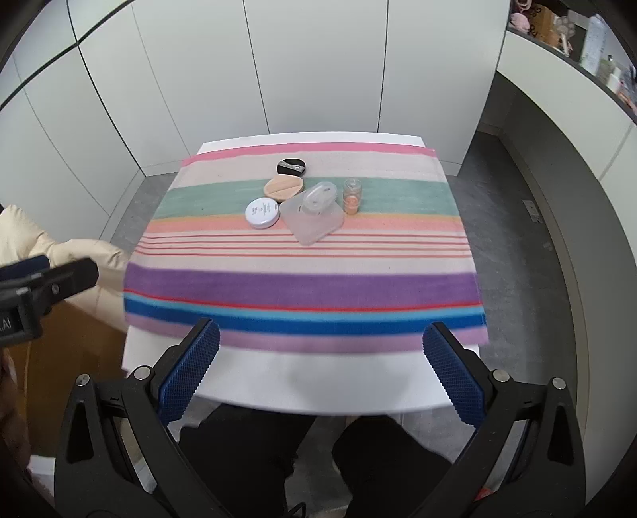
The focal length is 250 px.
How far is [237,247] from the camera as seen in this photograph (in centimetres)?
37.0

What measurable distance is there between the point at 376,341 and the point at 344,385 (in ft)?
0.225

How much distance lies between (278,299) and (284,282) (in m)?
0.026

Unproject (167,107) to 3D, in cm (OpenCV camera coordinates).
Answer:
(-69.7, -65.8, 82.1)

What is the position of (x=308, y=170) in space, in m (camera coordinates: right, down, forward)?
(-0.021, -0.153, 0.449)

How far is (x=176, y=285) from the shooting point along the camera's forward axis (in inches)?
13.44

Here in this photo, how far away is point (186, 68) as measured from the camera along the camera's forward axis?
665 mm

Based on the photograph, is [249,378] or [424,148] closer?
[249,378]

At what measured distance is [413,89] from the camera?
0.722 m

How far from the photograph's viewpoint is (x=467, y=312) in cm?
29.7

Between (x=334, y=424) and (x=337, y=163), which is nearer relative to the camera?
(x=337, y=163)

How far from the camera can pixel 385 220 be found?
1.255ft

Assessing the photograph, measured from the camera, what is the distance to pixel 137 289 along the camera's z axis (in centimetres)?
33.1

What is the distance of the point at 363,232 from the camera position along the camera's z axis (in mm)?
372

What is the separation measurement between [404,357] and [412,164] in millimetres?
363

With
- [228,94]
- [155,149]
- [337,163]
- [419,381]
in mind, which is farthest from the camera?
[155,149]

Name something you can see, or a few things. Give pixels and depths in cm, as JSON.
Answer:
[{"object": "tan oval puff", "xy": [283, 187], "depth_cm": 40.7}, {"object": "black round compact", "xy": [291, 166], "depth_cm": 43.3}, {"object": "striped cloth", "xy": [303, 287], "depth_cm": 33.3}, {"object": "cap", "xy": [312, 217], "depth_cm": 36.0}, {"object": "white round tin", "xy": [260, 212], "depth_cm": 38.2}]

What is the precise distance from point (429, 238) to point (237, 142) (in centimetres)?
46.3
